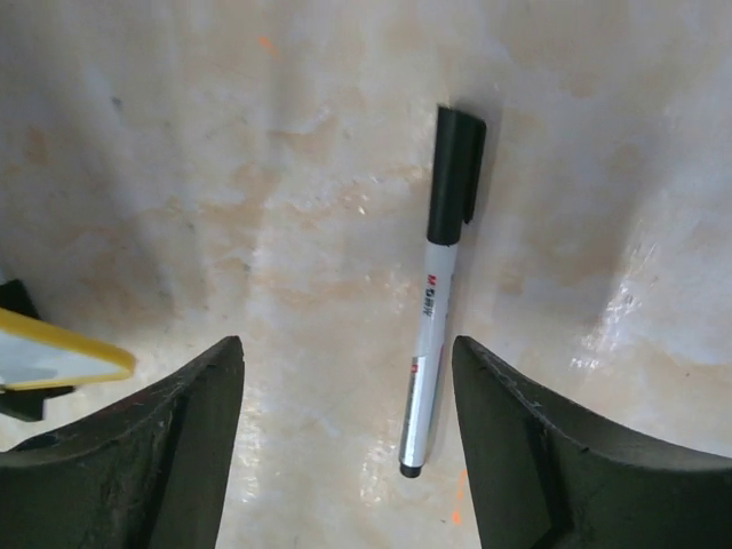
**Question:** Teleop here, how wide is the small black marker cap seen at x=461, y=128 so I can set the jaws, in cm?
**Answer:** The width across the small black marker cap seen at x=461, y=128 works out to 1.4 cm.

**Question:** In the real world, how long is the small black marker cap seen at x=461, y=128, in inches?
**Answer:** Judging from the image, the small black marker cap seen at x=461, y=128 is about 1.6 in long.

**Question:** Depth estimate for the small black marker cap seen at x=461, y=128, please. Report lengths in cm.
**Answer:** From where the picture was taken, the small black marker cap seen at x=461, y=128 is about 14.6 cm away.

